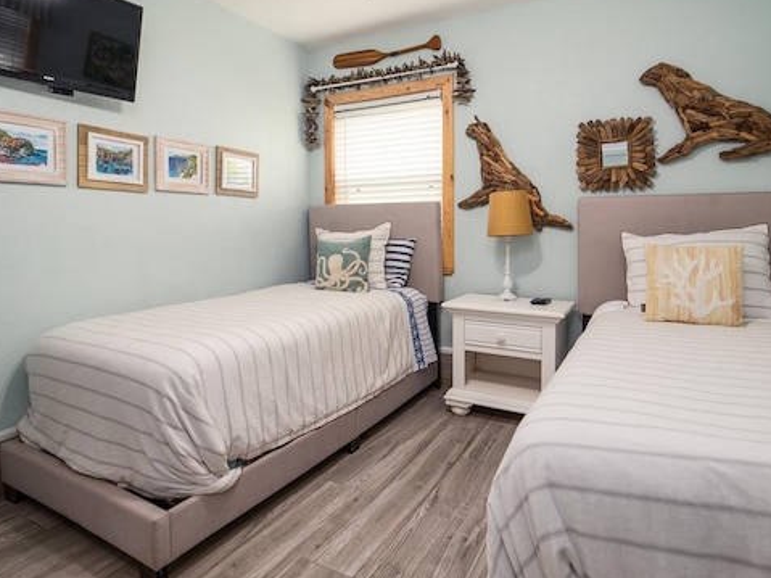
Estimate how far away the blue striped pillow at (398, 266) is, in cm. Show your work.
Endpoints: (400, 238), (398, 288)
True size ≈ 34.7 cm
Apparent size = √((400 − 398)² + (288 − 238)²) = 50 px
Focal length ≈ 460 px
Distance = focal length × true size / apparent size = 460 × 34.7 / 50 = 319.2 cm
